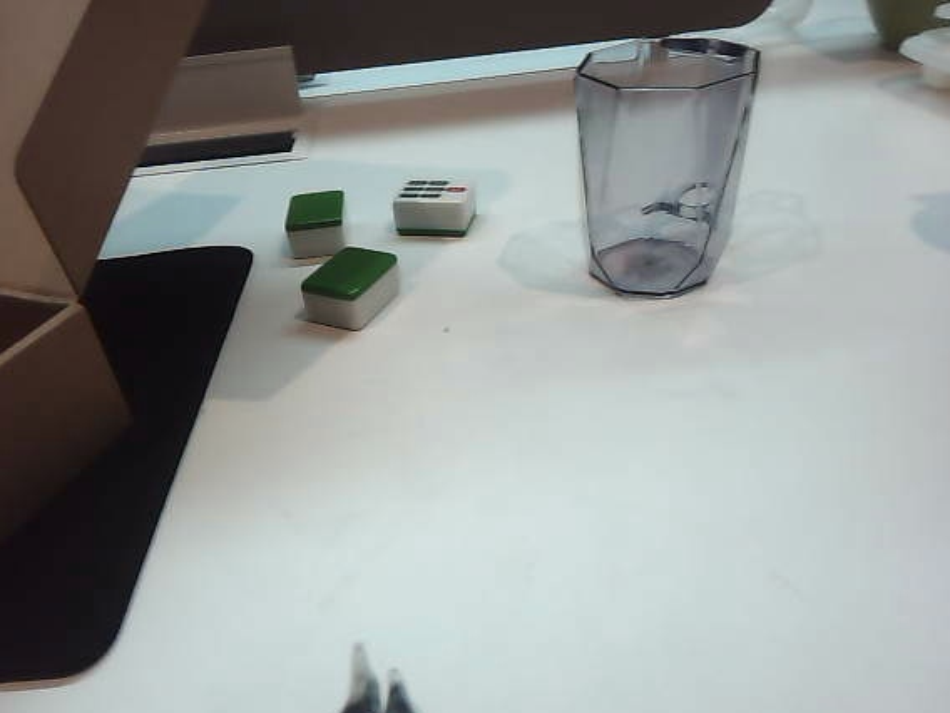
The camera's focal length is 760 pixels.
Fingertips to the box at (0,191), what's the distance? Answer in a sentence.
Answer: From the fingertips, the distance to the box at (0,191) comes to 33.4 cm.
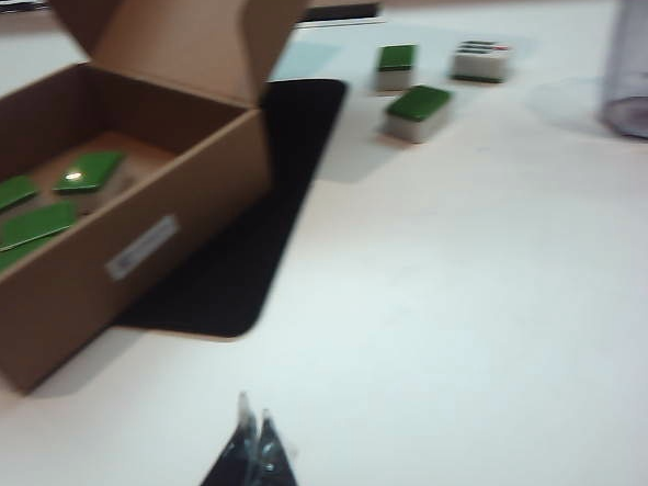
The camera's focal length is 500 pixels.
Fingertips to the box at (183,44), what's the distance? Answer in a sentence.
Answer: From the fingertips, the distance to the box at (183,44) comes to 33.0 cm.
